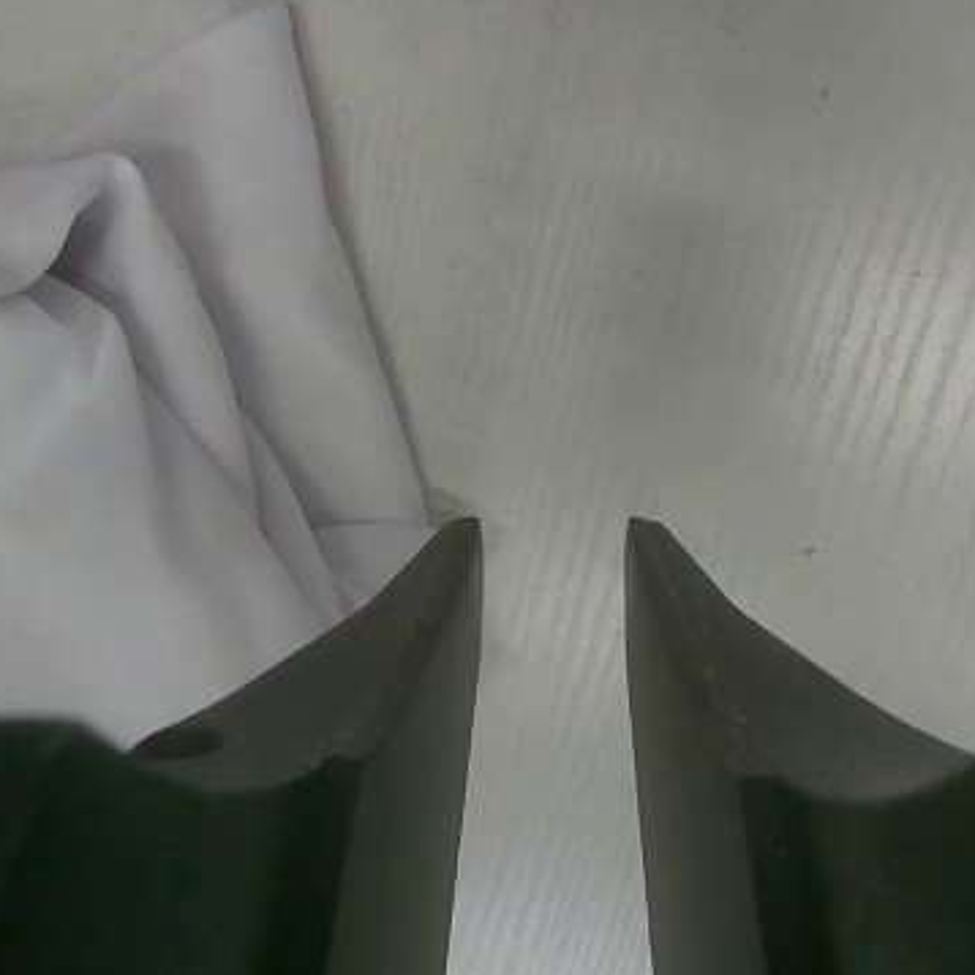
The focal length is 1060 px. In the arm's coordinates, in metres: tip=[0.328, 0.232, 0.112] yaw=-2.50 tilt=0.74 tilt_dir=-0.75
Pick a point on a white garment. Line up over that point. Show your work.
White garment: at (44, 437)
Where the gripper would land: (620, 427)
Offset right in the picture: about -0.114 m
Offset up in the picture: about 0.003 m
Picture right, in the arm's axes = (cos(yaw), sin(yaw)) = (cos(-2.50), sin(-2.50)) = (-0.801, -0.598)
Picture up, in the arm's axes = (-sin(yaw), cos(yaw)) = (0.598, -0.801)
Move = offset right * picture right + offset up * picture up = -0.114 * (-0.801, -0.598) + 0.003 * (0.598, -0.801) = (0.093, 0.066) m
Goal = tip + move = (0.328, 0.232) + (0.093, 0.066) = (0.421, 0.298) m
Distance to move = sqrt(0.093^2 + 0.066^2) = 0.114 m
Lined up before the move (within 0.02 m)? 0.114 >= 0.02, so no
